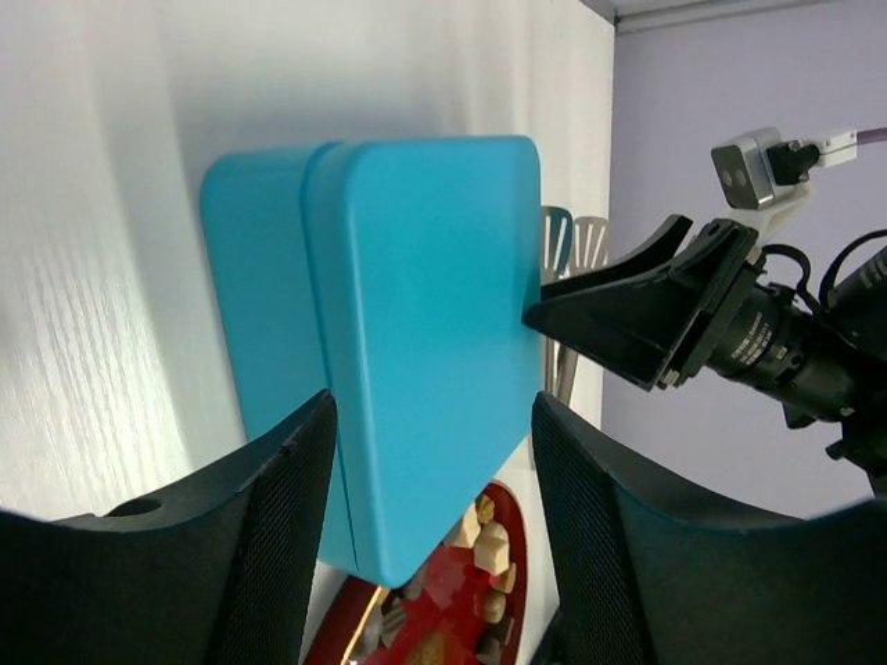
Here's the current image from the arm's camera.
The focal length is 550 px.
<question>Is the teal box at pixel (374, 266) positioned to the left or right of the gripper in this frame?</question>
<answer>left</answer>
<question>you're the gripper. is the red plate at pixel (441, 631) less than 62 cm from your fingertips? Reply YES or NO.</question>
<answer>YES.</answer>
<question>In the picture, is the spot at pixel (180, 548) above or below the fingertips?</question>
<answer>Below.</answer>
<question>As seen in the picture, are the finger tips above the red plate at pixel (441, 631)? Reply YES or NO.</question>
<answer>YES.</answer>
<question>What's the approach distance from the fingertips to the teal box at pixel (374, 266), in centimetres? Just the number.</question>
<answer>5.6</answer>
